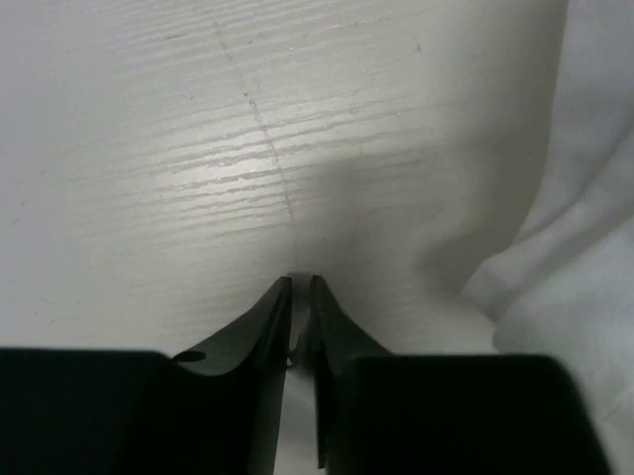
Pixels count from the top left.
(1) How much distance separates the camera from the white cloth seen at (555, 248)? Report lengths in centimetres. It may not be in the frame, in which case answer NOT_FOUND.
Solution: 8.7 cm
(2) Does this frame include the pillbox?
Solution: no
